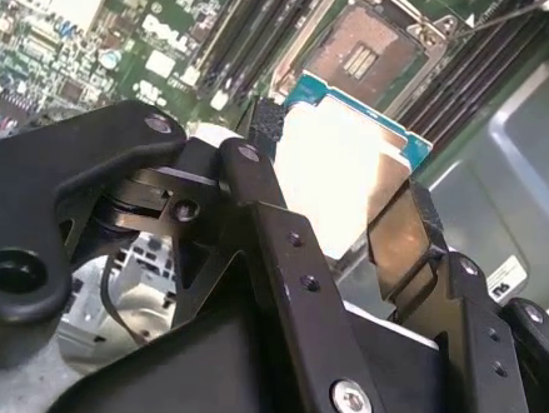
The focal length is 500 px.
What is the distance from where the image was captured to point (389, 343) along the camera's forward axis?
3.46 inches

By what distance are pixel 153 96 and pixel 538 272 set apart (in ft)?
0.77

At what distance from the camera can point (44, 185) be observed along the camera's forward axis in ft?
0.25

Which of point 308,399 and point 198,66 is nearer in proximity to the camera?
point 308,399

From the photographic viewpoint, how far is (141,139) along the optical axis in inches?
3.84

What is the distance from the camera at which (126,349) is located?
0.31m

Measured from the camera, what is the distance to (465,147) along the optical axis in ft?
1.02

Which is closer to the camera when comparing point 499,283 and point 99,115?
point 99,115

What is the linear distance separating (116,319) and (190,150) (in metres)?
0.20

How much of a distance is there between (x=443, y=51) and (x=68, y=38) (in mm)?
216

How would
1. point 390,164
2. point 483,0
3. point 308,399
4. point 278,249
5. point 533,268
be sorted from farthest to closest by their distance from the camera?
point 483,0 → point 533,268 → point 390,164 → point 278,249 → point 308,399

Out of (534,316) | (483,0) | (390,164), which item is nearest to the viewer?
(534,316)

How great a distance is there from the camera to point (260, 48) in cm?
28.1

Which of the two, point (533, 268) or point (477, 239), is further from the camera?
point (477, 239)

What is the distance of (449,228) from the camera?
293 mm

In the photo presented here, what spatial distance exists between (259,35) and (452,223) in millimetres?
159

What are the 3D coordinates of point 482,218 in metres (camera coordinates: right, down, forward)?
(0.118, 0.007, 0.271)

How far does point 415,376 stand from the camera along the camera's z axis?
0.274 ft

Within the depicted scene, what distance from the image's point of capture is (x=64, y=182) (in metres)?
0.08

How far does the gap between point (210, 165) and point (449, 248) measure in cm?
6.5

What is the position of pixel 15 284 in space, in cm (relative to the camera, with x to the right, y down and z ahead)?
(-3.3, 1.0, 6.6)

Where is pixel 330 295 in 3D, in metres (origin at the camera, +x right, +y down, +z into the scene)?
(0.009, 0.014, 0.080)

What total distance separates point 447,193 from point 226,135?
0.726 feet
